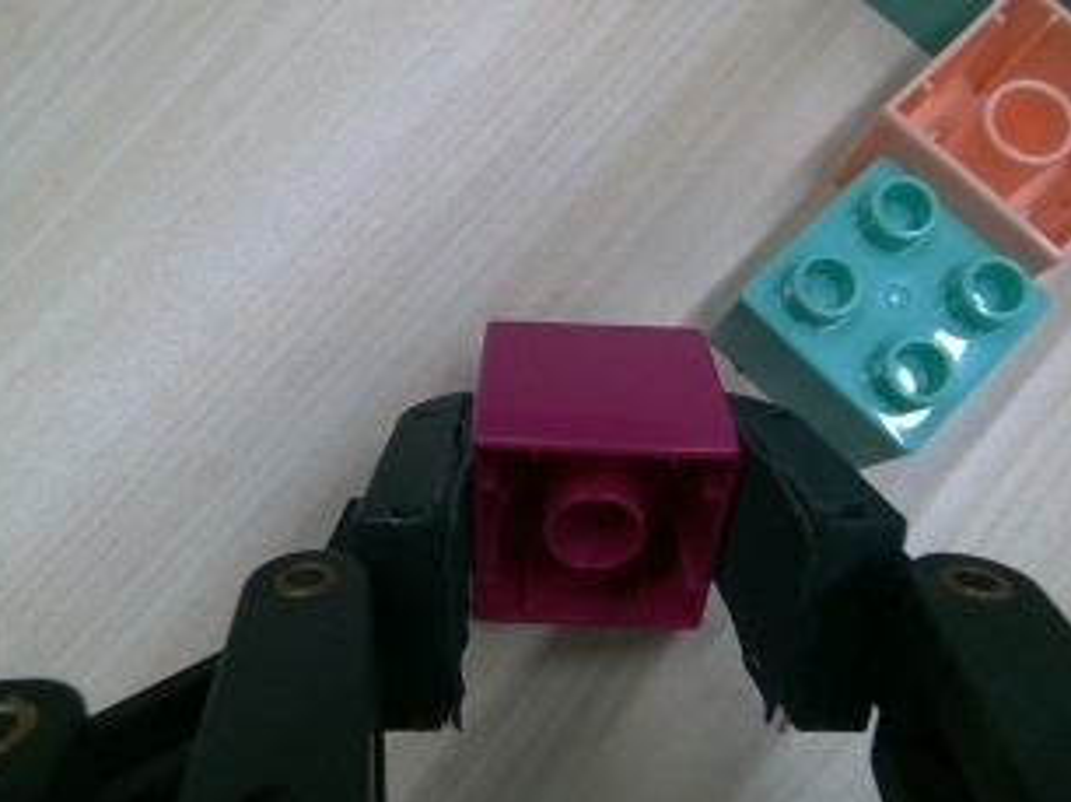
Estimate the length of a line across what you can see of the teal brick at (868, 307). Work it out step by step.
Actual size ~ 3.0 cm
Endpoints: (796, 241), (964, 395)
Apparent size = sqrt((964 - 796)**2 + (395 - 241)**2) = 228 px
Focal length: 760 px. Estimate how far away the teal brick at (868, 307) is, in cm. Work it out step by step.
Depth = focal length * actual size / apparent size = 760 * 3.0 / 228 = 10.0 cm
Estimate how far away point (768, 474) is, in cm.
7.9
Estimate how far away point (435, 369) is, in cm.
12.2
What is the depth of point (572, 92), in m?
0.132
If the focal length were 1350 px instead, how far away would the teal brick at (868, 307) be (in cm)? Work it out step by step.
Depth = focal length * actual size / apparent size = 1350 * 3.0 / 228 = 17.8 cm
